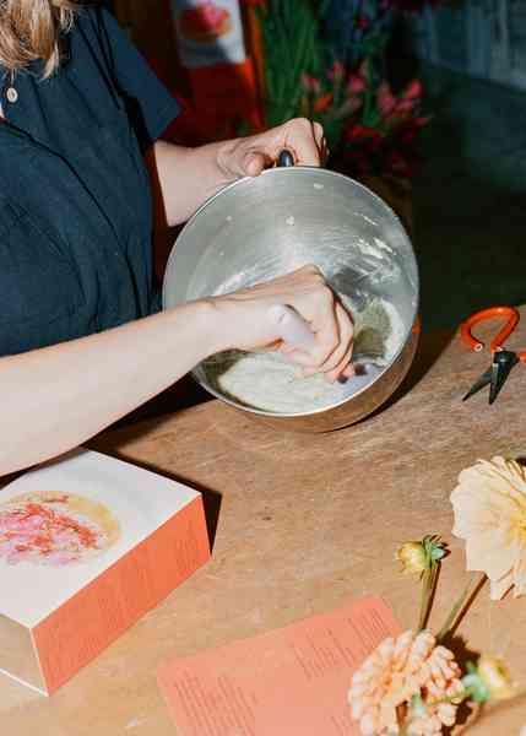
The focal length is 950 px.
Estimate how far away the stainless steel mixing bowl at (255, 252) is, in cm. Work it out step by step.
Edges: (301, 166), (301, 428)
Physical size ≈ 29.0 cm
Apparent size = 428 - 166 = 262 px
Distance from the camera = focal length * physical size / apparent size = 950 * 29.0 / 262 = 105.2 cm
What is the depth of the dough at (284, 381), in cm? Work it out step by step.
Edges: (209, 393), (403, 324)
Physical size ≈ 21.9 cm
Apparent size = sqrt((403 - 209)^2 + (393 - 324)^2) = 206 px
Distance from the camera = focal length * physical size / apparent size = 950 * 21.9 / 206 = 101.0 cm
